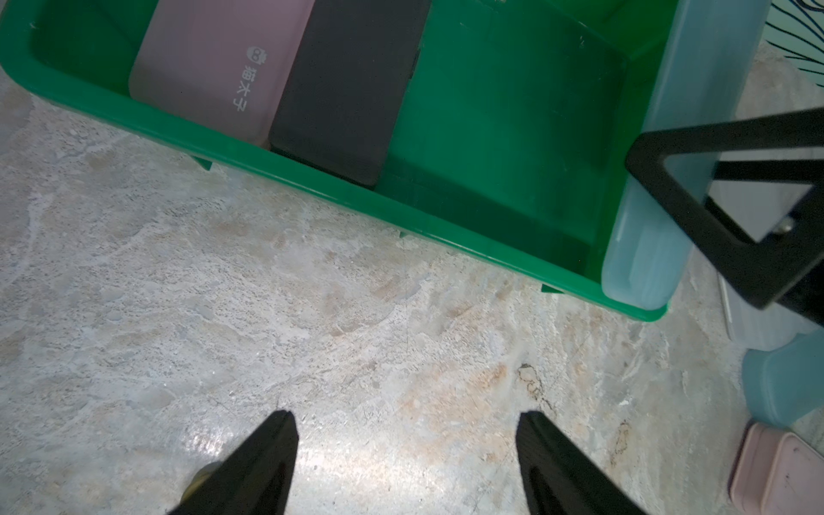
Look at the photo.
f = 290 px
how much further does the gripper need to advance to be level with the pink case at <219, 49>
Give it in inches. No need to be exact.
Approx. 5 inches.

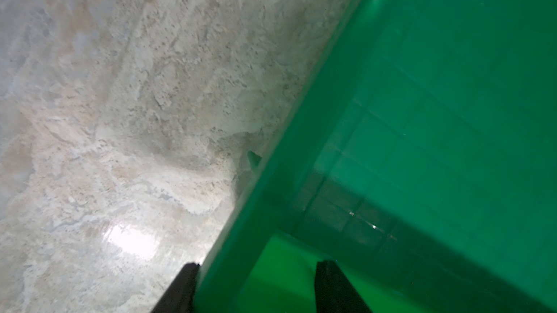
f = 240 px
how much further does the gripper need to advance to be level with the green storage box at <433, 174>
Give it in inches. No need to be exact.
Approx. 2 inches.

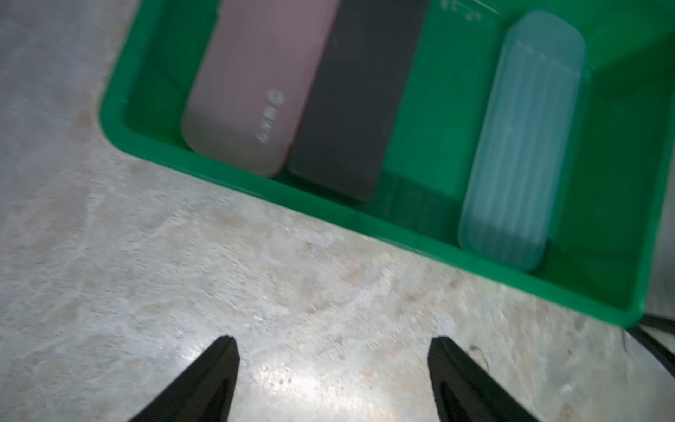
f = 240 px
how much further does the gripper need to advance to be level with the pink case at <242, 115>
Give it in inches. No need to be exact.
Approx. 4 inches.

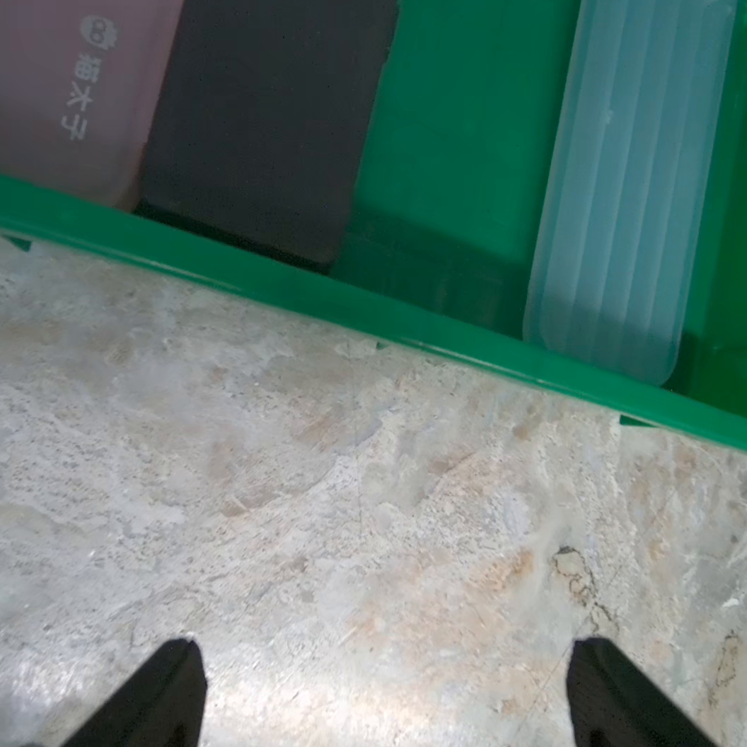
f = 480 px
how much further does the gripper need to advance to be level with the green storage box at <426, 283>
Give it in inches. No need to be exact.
Approx. 5 inches.

